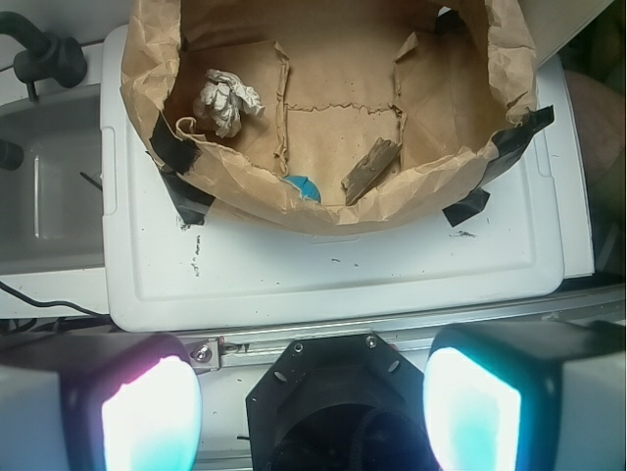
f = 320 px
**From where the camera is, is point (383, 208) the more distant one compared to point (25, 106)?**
no

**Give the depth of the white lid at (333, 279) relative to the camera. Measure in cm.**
28.3 cm

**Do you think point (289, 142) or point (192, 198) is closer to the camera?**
point (192, 198)

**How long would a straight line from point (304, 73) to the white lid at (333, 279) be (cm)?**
19.2 cm

